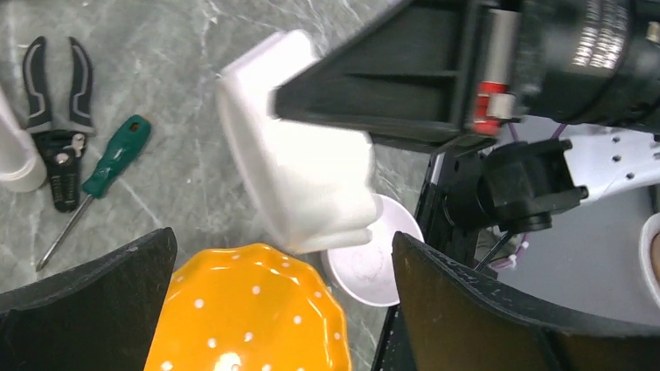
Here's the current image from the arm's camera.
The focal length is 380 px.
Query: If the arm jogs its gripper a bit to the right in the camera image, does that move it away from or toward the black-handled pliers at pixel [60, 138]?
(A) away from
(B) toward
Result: (A) away from
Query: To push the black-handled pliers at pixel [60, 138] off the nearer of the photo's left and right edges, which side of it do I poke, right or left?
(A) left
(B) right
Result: (B) right
